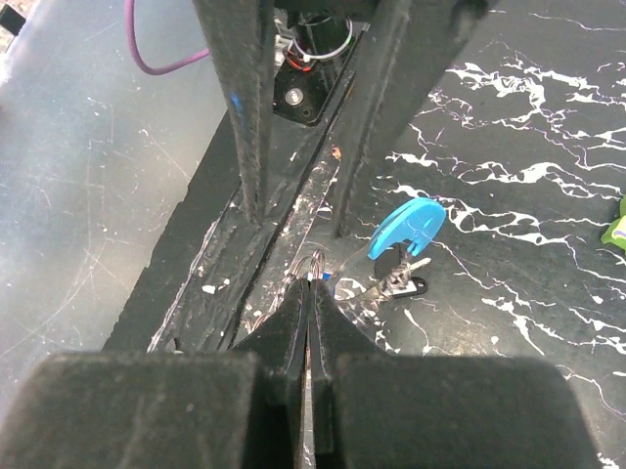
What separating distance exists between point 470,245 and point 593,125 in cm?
16.0

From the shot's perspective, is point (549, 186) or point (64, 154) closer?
point (549, 186)

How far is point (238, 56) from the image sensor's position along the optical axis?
0.093 meters

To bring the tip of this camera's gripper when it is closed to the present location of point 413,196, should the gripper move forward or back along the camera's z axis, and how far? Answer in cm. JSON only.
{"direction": "forward", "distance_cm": 22.3}

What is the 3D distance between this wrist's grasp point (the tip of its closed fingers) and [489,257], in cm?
25.4

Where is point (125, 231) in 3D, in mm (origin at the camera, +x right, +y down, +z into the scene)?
(-215, -8, 437)

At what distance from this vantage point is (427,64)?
0.092 meters

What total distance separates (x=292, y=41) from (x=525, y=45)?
0.798 ft

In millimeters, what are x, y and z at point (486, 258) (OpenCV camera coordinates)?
(157, 18, 346)

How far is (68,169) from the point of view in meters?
0.477

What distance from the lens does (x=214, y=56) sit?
0.093 meters

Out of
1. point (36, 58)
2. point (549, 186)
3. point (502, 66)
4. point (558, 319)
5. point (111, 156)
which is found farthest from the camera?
point (36, 58)

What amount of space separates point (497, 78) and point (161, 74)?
15.27 inches

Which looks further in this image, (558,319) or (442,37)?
(558,319)

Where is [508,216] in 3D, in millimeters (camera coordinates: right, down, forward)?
(178, -20, 350)

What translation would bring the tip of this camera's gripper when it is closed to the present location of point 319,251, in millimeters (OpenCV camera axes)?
(7, -7, 232)

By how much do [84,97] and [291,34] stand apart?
29.0 centimetres

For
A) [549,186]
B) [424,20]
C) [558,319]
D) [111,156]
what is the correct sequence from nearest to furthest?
[424,20] < [558,319] < [549,186] < [111,156]

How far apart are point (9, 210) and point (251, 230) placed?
1.092 feet

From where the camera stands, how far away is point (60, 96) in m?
0.510

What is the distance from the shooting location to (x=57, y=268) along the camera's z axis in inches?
17.58

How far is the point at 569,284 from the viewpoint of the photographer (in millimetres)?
326

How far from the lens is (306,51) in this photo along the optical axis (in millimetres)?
414

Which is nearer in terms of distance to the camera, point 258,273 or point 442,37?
point 442,37

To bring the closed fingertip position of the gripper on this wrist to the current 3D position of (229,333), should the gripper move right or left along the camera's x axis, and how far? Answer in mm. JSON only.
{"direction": "left", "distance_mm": 84}

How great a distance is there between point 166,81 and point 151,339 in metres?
0.310

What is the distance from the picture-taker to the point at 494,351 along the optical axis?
1.074ft
